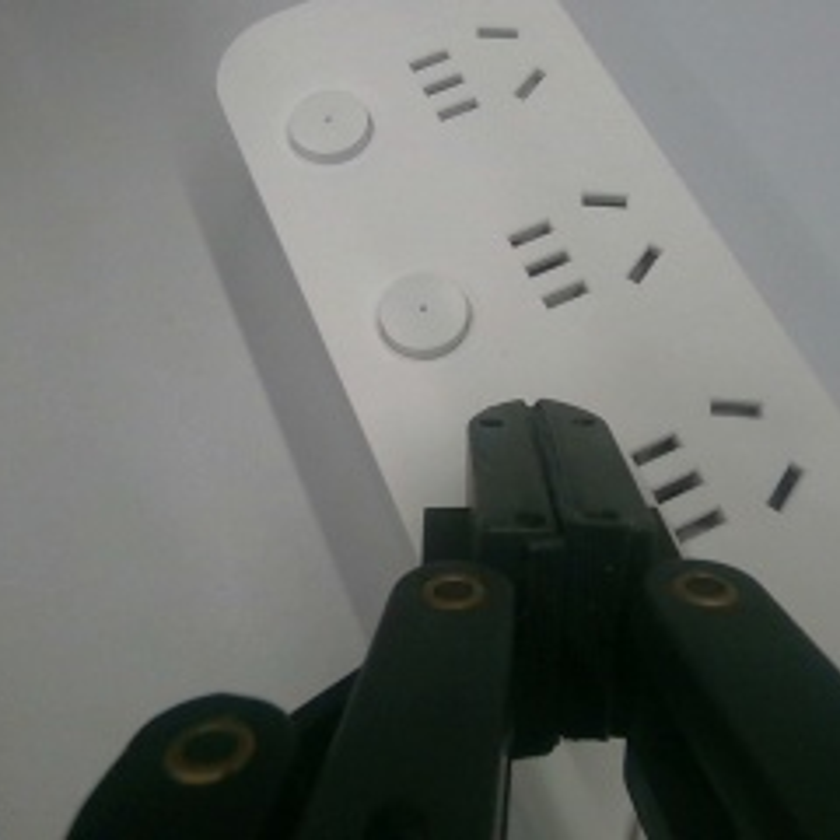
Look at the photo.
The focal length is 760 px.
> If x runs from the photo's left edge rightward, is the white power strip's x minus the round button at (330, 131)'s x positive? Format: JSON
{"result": "yes"}
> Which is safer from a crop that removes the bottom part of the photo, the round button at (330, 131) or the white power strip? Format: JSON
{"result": "the round button"}
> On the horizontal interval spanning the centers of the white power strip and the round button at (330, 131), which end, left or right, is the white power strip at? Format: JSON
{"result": "right"}
